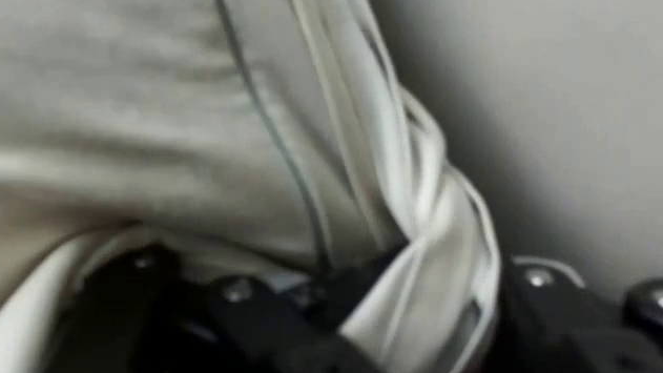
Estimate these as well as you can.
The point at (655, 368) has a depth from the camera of 3.9in.
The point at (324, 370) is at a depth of 3.6in.
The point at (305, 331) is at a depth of 4.3in.
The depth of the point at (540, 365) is 4.5in.
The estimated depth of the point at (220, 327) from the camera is 4.4in.
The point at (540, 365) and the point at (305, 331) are 1.4in apart.
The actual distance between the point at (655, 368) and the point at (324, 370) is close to 1.6in.
